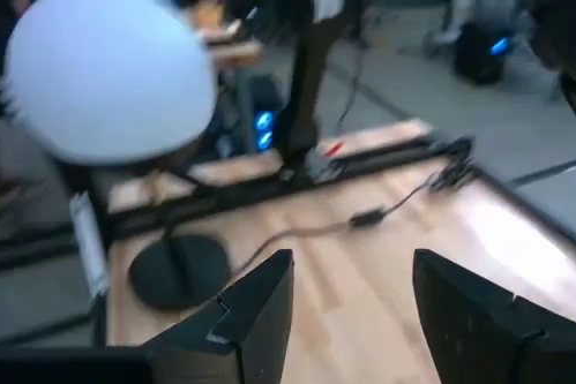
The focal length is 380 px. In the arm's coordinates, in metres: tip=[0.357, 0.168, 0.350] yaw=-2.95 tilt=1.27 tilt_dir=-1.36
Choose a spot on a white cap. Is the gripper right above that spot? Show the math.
White cap: pixel (111, 85)
Going straight down, the gripper lands: below the picture
Error right in the picture ≈ -0.222 m
Error up in the picture ≈ 0.279 m
Picture right, in the arm's axes = (cos(yaw), sin(yaw)) = (cos(-2.95), sin(-2.95)) = (-0.982, -0.190)
Picture up, in the arm's axes = (-sin(yaw), cos(yaw)) = (0.190, -0.982)
Move = error right × picture right + error up × picture up = -0.222 × (-0.982, -0.190) + 0.279 × (0.190, -0.982) = (0.271, -0.232) m
New position = tip + move = (0.357, 0.168) + (0.271, -0.232) = (0.628, -0.064) m
Length of the move = √(0.271² + (-0.232)²) = 0.357 m
Lined up (within 0.02 m)? 0.357 ≥ 0.02, so no
